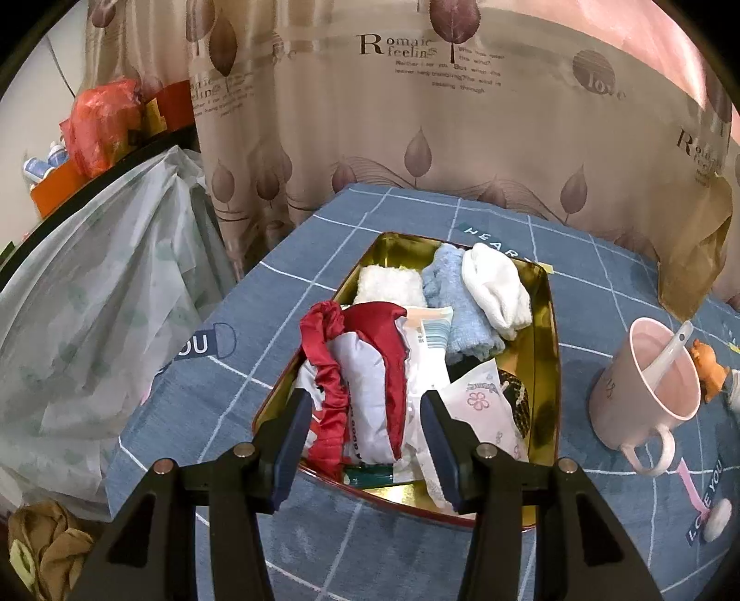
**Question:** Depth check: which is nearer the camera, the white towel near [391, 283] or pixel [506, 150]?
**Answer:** The white towel near [391, 283].

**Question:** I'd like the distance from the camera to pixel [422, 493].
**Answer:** Approximately 15.7 cm.

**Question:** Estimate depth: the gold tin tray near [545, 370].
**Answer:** Approximately 18.4 cm.

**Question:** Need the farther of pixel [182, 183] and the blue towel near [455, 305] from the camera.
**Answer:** Pixel [182, 183].

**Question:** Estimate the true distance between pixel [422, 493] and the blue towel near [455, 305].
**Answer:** Approximately 14.0 cm.

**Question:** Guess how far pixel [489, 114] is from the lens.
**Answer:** Approximately 32.1 cm.

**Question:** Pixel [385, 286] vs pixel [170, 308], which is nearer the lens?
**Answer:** Pixel [385, 286].

